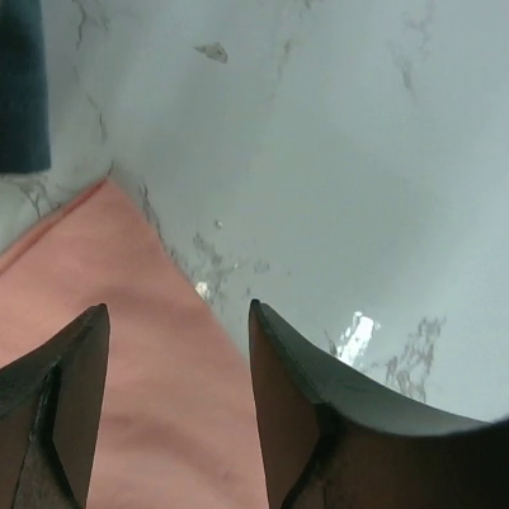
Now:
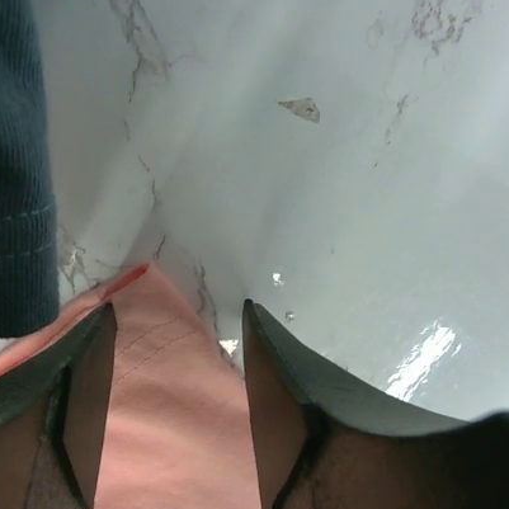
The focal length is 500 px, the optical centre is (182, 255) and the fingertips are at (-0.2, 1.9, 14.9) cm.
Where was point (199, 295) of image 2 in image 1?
[144, 210]
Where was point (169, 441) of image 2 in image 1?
[129, 337]
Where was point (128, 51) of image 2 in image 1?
[74, 9]
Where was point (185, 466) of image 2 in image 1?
[145, 361]
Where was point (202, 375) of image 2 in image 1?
[154, 275]
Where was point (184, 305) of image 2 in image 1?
[135, 215]
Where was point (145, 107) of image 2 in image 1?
[90, 54]
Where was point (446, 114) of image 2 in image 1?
[320, 55]
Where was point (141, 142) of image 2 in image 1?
[88, 83]
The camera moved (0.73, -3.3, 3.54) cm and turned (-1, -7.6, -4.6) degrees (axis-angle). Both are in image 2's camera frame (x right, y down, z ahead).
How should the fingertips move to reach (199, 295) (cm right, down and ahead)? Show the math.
In image 1: (144, 210)
Lens distortion: small
Corrected for the turn = (144, 210) rotated by (1, 7.6, 4.6) degrees = (214, 201)
Disparity in y = 201 − 295 = -94 px
Pixels from centre = 201 − 255 = -54 px
Depth = (focal length × move down − pixels from centre × move ahead) ÷ disparity = (500 × (-3.3) − (-54) × 3.54) ÷ (-94) = (-1650 − (-191.16)) ÷ (-94) = -1458.84 ÷ (-94) = 15.5 cm
Right of the camera = (x − centre x) × depth ÷ focal length = (199 − 182) × 15.5 ÷ 500 = 0.5 cm
Down from the camera = (y − centre y) × depth ÷ focal length = (295 − 255) × 15.5 ÷ 500 = 1.2 cm
Offset = (right, down, depth) − fingertips = (0.5, 1.2, 15.5) − (-0.2, 1.9, 14.9) = (0.7, -0.7, 0.6) cm
Between the fingers? maybe
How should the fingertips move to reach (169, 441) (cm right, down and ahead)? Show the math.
In image 1: (129, 337)
Lens distortion: small
Corrected for the turn = (129, 337) rotated by (1, 7.6, 4.6) degrees = (190, 326)
Disparity in y = 326 − 441 = -115 px
Pixels from centre = 326 − 255 = 71 px
Depth = (focal length × move down − pixels from centre × move ahead) ÷ disparity = (500 × (-3.3) − 71 × 3.54) ÷ (-115) = (-1650 − 251.34) ÷ (-115) = -1901.34 ÷ (-115) = 16.5 cm
Right of the camera = (x − centre x) × depth ÷ focal length = (169 − 182) × 16.5 ÷ 500 = -0.4 cm
Down from the camera = (y − centre y) × depth ÷ focal length = (441 − 255) × 16.5 ÷ 500 = 6.1 cm
Offset = (right, down, depth) − fingertips = (-0.4, 6.1, 16.5) − (-0.2, 1.9, 14.9) = (-0.2, 4.2, 1.6) cm
Between the fingers? no
